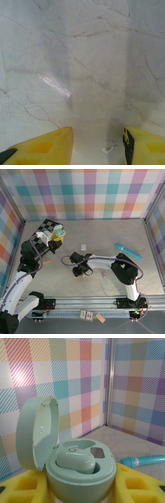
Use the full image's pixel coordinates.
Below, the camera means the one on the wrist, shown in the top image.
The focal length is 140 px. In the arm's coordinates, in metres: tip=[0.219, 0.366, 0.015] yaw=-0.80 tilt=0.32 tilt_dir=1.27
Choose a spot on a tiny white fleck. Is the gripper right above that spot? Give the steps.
Tiny white fleck: pixel (108, 149)
Where the gripper would land: (99, 131)
Offset right in the image ≈ 0.006 m
Offset up in the image ≈ -0.014 m
Image right, in the arm's axes = (cos(yaw), sin(yaw)) = (cos(-0.80), sin(-0.80)) = (0.697, -0.717)
Image up, in the arm's axes = (-sin(yaw), cos(yaw)) = (0.717, 0.697)
Move = offset right × image right + offset up × image up = 0.006 × (0.697, -0.717) + (-0.014) × (0.717, 0.697) = (-0.006, -0.014) m
New position = tip + move = (0.219, 0.366) + (-0.006, -0.014) = (0.213, 0.352) m
Distance to move = √((-0.006)² + (-0.014)²) = 0.015 m
Lined up (within 0.02 m)? 0.015 < 0.02, so yes
